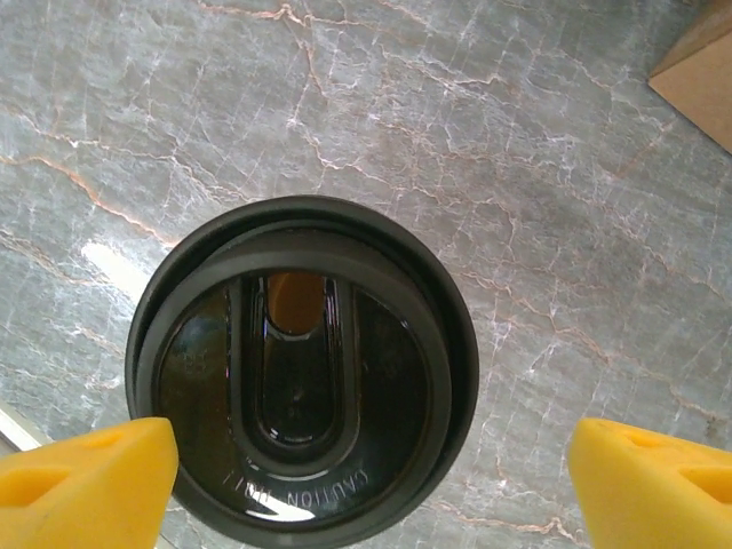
The spot at pixel (384, 326) nearer to the lens than the spot at pixel (80, 374)? Answer yes or no. yes
What depth would a depth sensor at the camera report for the spot at pixel (219, 211)? I need it in mm. Just the number. 220
i need the depth for the spot at pixel (380, 47)
I need it in mm. Just the number. 215
The spot at pixel (56, 352) is how far from the camera? I need it in mm. Just the number. 225
How far back from the lens is the spot at pixel (94, 429)? I need it in mm. Just the number. 231
Distance of the spot at pixel (690, 361) from the lens? I need it in mm. Just the number. 222
